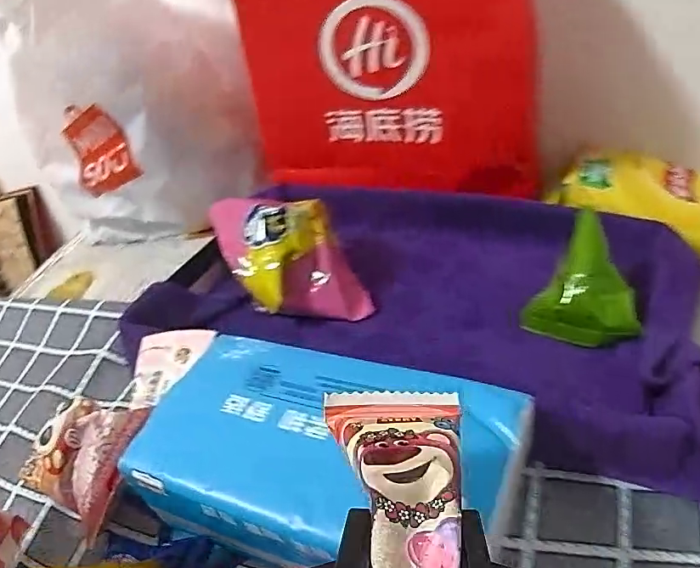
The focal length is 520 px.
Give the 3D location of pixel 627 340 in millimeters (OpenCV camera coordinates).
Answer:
(156, 27, 265)

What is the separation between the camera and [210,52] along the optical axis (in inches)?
18.46

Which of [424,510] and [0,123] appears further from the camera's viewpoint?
[0,123]

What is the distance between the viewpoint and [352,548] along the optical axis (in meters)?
0.096

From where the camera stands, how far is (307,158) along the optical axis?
444mm

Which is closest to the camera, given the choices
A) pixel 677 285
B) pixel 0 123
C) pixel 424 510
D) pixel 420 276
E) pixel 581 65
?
pixel 424 510

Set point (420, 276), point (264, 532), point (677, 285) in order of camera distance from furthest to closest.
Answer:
point (420, 276), point (677, 285), point (264, 532)

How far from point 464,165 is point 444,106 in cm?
4.9

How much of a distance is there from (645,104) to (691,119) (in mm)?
45

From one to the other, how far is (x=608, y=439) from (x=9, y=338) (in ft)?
1.525

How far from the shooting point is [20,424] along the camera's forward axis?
0.306m

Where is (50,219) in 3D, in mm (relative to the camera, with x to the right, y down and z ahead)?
(-531, -139, 821)

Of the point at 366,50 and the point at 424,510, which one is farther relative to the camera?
the point at 366,50

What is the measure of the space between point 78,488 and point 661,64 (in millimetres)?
524

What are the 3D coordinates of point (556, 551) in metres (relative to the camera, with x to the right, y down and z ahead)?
(0.085, 0.109, 0.183)

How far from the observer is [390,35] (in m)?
0.351

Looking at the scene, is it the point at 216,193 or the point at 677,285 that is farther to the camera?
the point at 216,193

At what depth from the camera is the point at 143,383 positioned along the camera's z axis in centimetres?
27.0

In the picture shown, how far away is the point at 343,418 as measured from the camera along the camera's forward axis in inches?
5.25

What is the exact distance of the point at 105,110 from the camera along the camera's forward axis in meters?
0.422

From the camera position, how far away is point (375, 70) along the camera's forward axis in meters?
0.373

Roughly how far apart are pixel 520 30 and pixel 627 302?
19.1cm

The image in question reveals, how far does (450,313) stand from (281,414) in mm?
158
